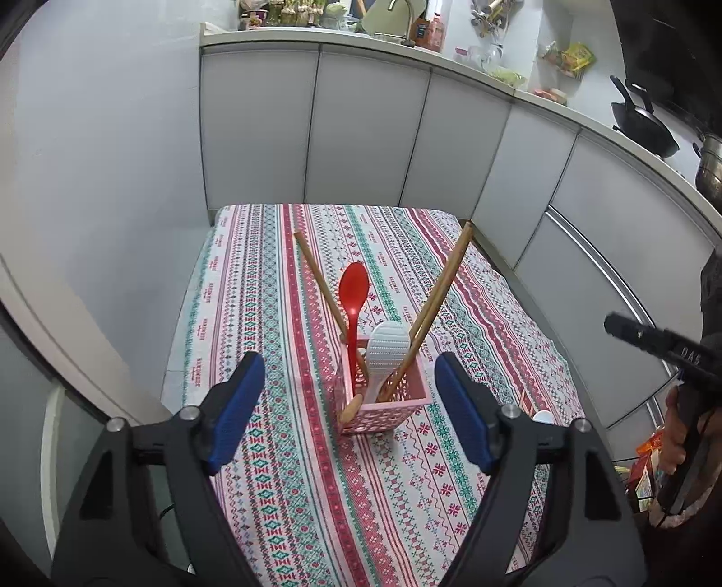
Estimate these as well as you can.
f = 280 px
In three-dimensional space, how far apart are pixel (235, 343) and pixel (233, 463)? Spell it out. sixteen centimetres
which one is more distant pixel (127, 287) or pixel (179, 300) pixel (179, 300)
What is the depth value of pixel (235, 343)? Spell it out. thirty-three centimetres
